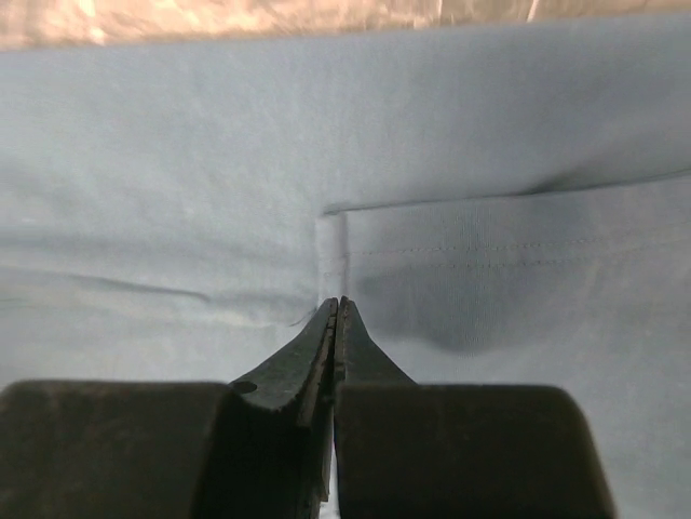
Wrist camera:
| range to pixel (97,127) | 15.2 centimetres. |
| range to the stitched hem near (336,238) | 16.4 centimetres. |
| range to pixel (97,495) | 2.9 centimetres. |
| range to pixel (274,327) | 17.9 centimetres. |
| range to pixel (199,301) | 17.5 centimetres. |
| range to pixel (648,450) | 18.5 centimetres. |
